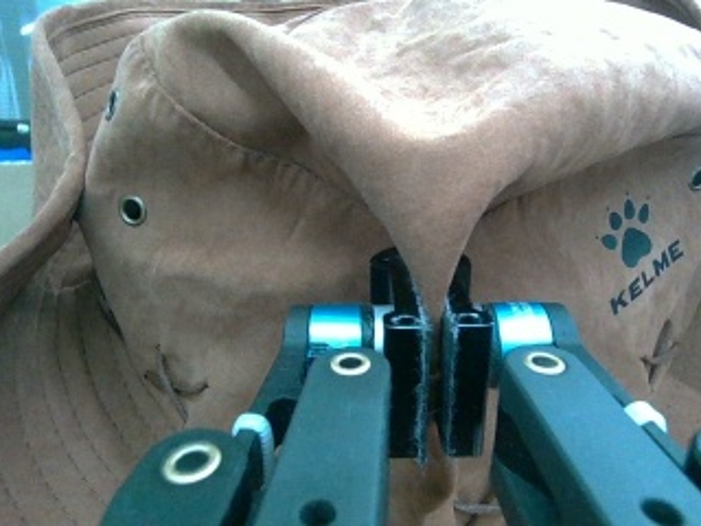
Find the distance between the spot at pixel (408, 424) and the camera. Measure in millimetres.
Roughly 88 millimetres
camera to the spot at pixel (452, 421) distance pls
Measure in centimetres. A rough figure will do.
Roughly 9 centimetres
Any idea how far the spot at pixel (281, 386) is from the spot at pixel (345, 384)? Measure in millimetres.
Roughly 12 millimetres
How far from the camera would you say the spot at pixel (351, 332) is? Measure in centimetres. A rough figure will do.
Roughly 8 centimetres
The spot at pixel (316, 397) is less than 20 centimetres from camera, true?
Yes
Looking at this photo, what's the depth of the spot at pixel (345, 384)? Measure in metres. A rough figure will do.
Roughly 0.07 metres
